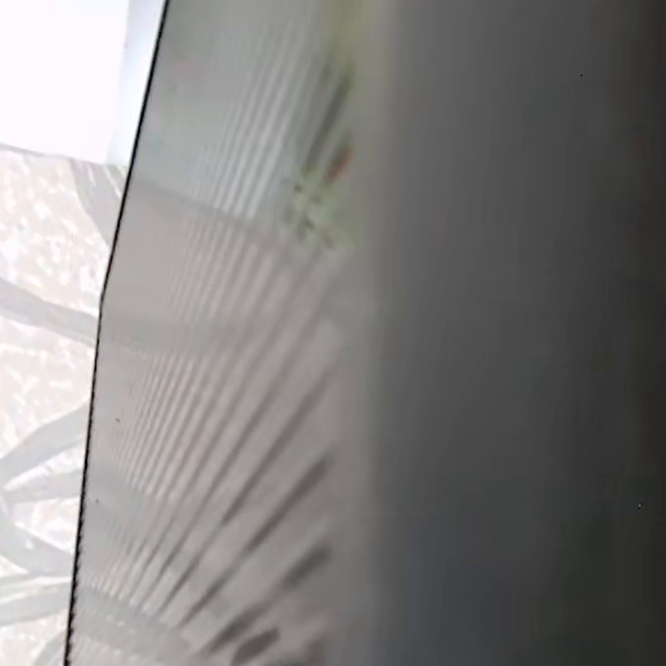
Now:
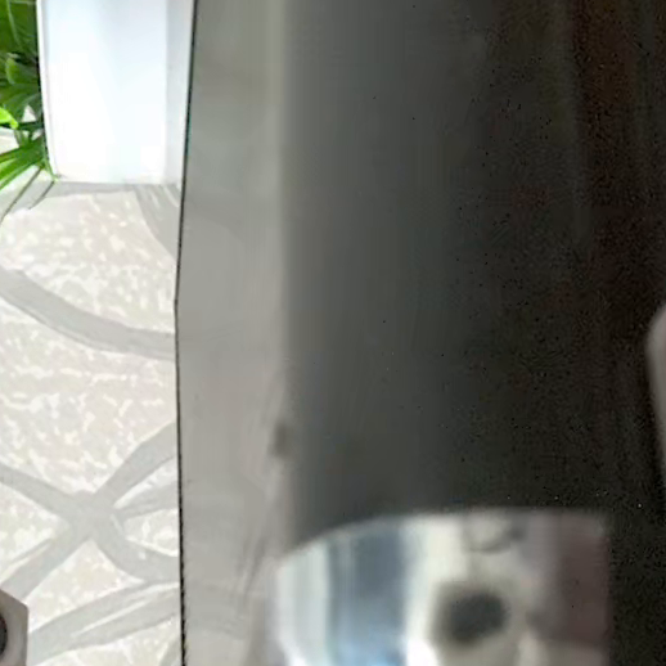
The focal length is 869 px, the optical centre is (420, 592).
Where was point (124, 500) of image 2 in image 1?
[15, 483]
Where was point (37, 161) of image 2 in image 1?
out of view
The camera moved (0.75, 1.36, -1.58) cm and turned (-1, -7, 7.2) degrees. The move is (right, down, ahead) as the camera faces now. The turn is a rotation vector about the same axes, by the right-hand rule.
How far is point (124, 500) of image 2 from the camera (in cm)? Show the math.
In image 1: (15, 483)
Lens distortion: small, but non-square pixels can throw off triangulation
Depth by eye ≈ 67.4 cm
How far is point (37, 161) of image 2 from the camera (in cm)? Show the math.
In image 1: out of view, so can't triangulate
Depth by eye ≈ 41.5 cm
